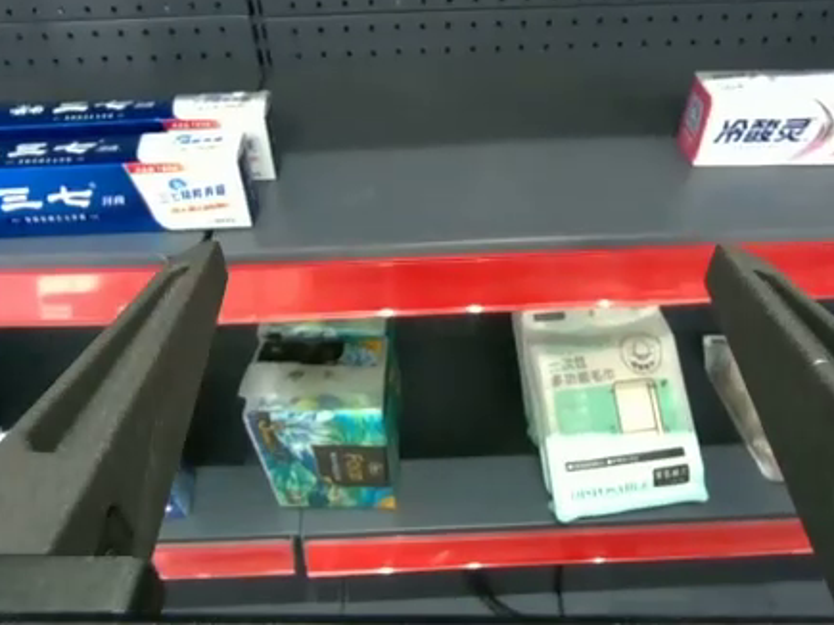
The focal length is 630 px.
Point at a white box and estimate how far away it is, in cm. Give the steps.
Position in the image: (825, 115)
Opposite edges: (829, 71), (830, 163)
Size in pixels = sqrt((830 - 829)^2 + (163 - 71)^2) = 92 px
Physical size ≈ 6.4 cm
Distance from the camera = focal length * physical size / size in pixels = 630 * 6.4 / 92 = 43.8 cm
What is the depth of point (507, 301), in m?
0.411
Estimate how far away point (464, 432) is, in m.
0.775
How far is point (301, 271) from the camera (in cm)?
39.4
